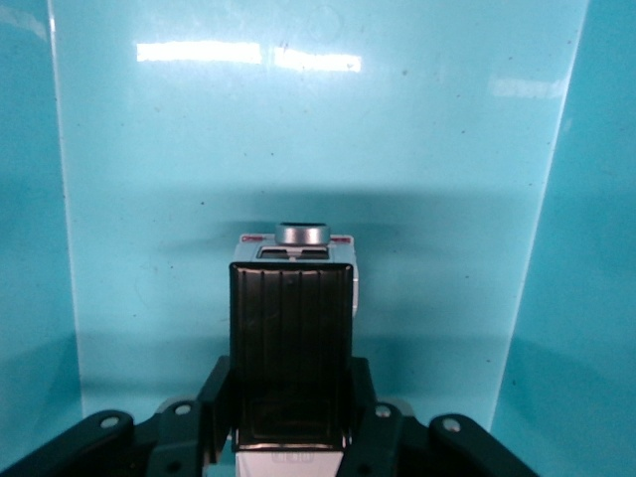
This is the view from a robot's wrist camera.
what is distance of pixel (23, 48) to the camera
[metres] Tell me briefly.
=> Around 0.143 meters.
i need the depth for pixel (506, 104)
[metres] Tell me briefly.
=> Maybe 0.169 meters.
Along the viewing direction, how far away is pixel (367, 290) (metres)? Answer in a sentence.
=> The camera is 0.188 meters from pixel (367, 290).
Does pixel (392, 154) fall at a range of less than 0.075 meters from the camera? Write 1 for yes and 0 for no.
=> 0
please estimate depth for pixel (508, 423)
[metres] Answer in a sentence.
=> I'd estimate 0.194 meters.
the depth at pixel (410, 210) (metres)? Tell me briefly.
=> Maybe 0.179 meters.
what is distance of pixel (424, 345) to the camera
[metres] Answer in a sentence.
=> The depth is 0.197 meters.
